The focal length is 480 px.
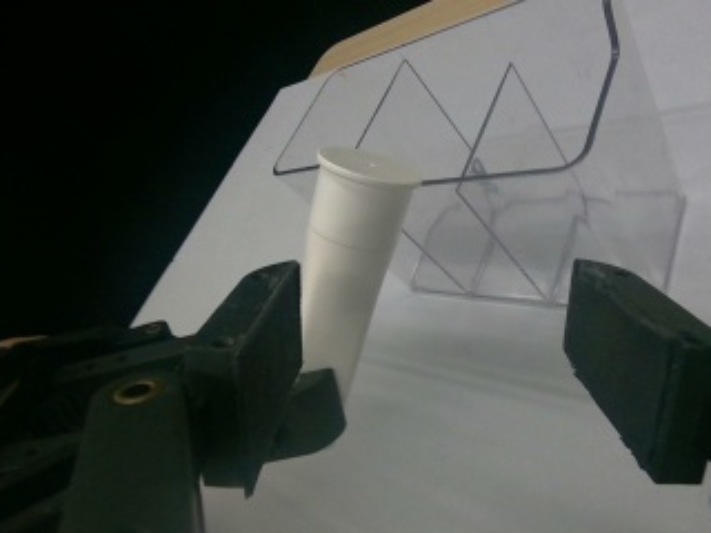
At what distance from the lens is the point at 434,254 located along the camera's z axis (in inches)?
8.19

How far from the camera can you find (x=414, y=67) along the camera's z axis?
19.9cm

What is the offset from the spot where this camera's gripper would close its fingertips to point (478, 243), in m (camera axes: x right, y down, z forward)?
(0.029, -0.015, 0.069)

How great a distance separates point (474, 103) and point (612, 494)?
157mm

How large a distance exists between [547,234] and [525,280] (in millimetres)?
42

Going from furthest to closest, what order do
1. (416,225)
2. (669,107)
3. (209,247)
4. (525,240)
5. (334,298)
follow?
(209,247) > (669,107) > (416,225) > (525,240) > (334,298)

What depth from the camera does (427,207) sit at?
172 millimetres

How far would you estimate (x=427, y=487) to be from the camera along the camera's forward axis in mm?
195

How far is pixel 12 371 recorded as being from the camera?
16.0 cm

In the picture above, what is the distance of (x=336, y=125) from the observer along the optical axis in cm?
21.4

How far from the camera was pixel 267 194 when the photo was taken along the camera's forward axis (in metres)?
0.454

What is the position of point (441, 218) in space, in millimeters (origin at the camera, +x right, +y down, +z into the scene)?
(32, -18, 176)

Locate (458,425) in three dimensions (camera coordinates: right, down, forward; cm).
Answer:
(4.4, 6.7, 20.0)

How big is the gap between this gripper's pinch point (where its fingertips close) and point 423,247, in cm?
9.7

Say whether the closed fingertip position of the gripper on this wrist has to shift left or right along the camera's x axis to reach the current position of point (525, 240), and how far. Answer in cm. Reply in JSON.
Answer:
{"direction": "right", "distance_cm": 4.1}

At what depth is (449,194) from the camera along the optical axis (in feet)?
0.515

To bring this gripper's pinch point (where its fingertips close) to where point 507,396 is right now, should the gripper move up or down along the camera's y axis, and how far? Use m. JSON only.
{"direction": "down", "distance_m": 0.047}

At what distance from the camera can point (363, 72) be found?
0.212m

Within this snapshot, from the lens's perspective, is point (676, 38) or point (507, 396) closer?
point (507, 396)

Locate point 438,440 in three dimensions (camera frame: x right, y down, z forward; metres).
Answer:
(0.036, 0.074, 0.203)

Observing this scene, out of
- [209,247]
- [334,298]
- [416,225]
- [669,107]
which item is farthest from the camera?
[209,247]

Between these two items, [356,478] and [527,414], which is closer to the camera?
[527,414]

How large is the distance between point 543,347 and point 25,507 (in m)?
0.174

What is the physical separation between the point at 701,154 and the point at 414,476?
0.594ft

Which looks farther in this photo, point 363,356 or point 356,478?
point 363,356

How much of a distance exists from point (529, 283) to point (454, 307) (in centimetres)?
5.1

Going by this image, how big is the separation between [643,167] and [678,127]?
78 millimetres
